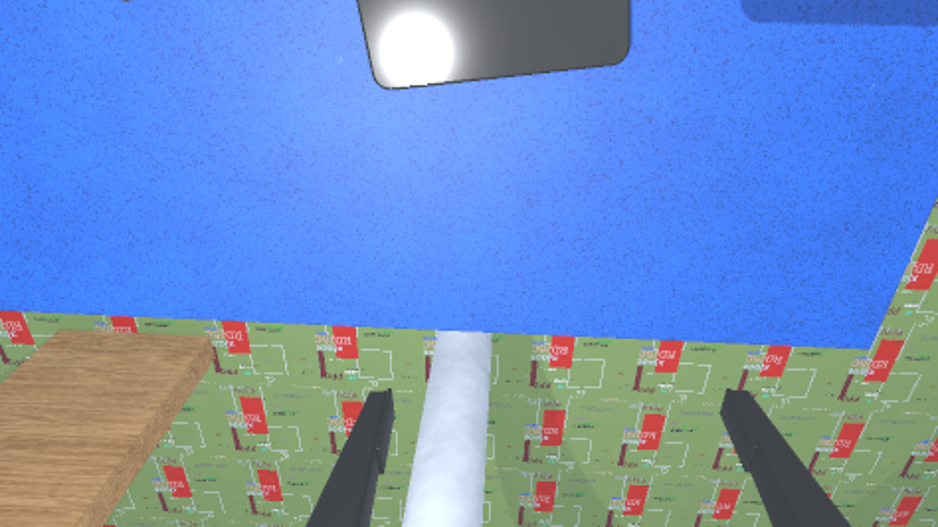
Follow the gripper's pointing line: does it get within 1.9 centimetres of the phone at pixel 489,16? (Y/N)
N.
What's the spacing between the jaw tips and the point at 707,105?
About 31.5 centimetres.
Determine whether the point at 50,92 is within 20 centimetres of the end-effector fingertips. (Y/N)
N.
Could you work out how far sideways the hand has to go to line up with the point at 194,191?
Left: 21.8 centimetres.
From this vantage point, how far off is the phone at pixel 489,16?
About 36.4 centimetres.
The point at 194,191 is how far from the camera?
About 43.3 centimetres.
